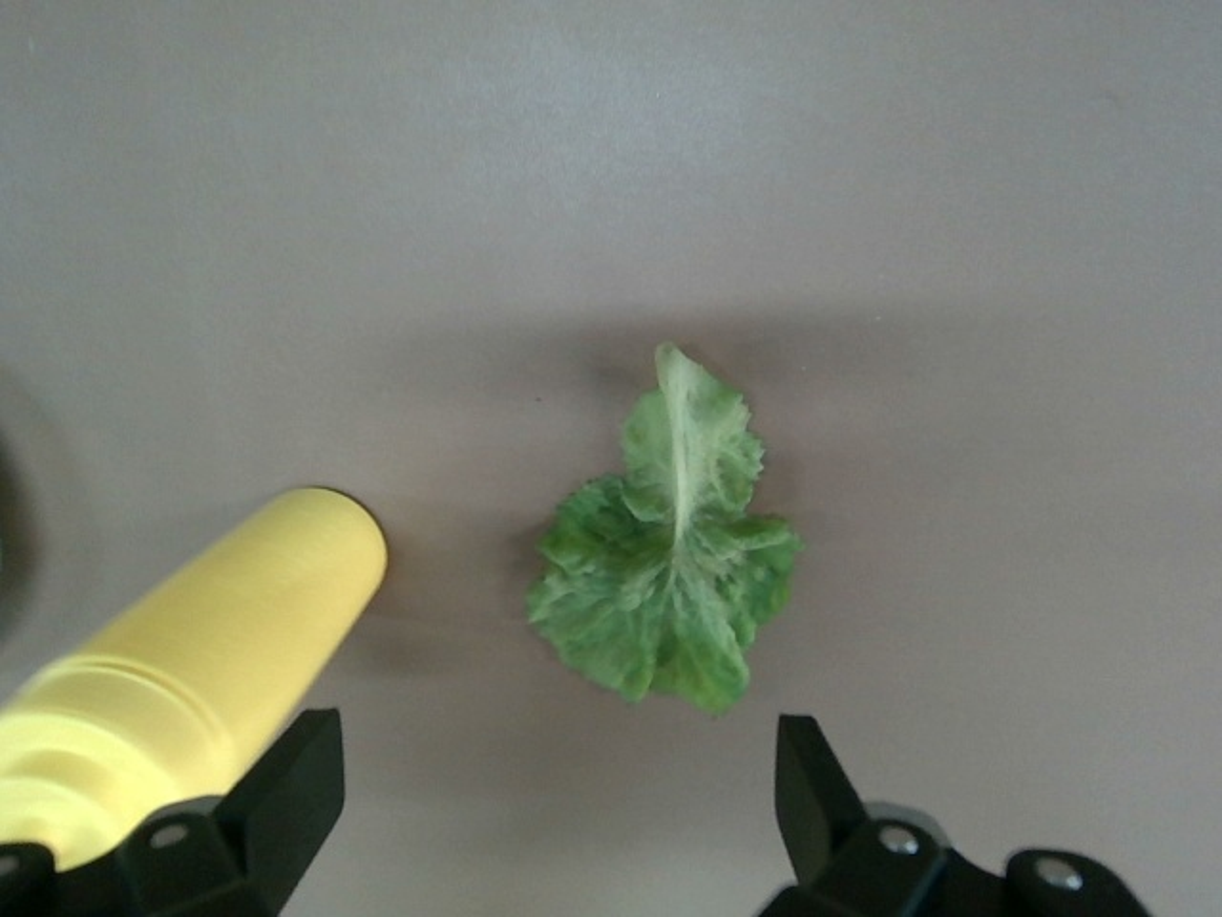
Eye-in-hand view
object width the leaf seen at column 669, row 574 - 11.0 centimetres
